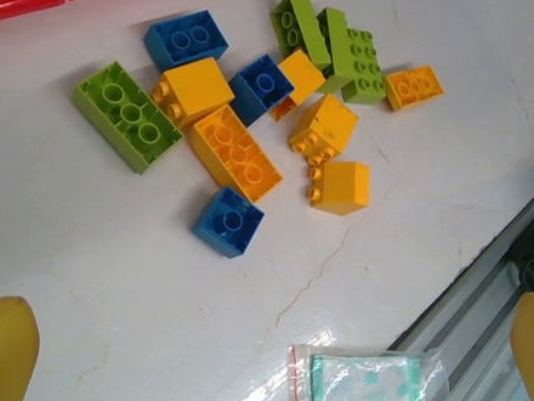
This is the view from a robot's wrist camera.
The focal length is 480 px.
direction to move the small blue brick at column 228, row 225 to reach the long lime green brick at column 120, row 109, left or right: left
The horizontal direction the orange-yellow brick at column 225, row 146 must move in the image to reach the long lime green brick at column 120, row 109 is left.
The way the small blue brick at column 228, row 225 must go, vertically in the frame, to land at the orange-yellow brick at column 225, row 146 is up.
